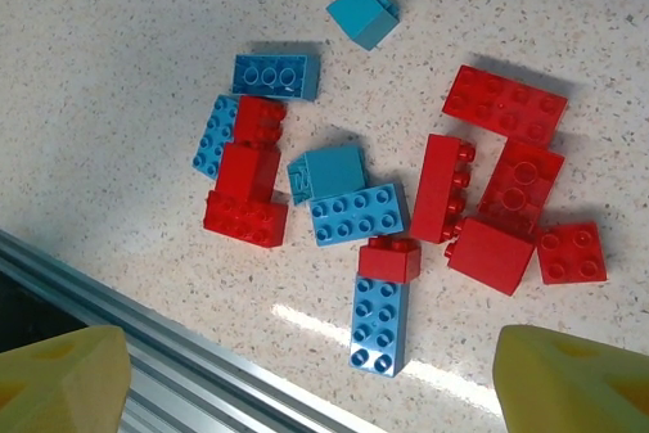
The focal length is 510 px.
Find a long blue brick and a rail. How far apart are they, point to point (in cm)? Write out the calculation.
Long blue brick: at (378, 319), depth ≈ 32.2 cm
Rail: at (148, 312), depth ≈ 45.5 cm
Difference across the image ≈ 19.2 cm
Depth difference = 45.5 - 32.2 = 13.3 cm
Distance = sqrt(difference across the image^2 + depth difference^2) = sqrt(19.2^2 + 13.3^2) = 23.4 cm
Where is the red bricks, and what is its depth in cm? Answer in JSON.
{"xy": [504, 103], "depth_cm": 29.3}
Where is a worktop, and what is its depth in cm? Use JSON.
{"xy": [121, 5], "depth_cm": 48.7}
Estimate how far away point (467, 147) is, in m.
0.30
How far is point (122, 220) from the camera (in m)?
0.47
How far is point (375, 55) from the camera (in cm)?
35.4
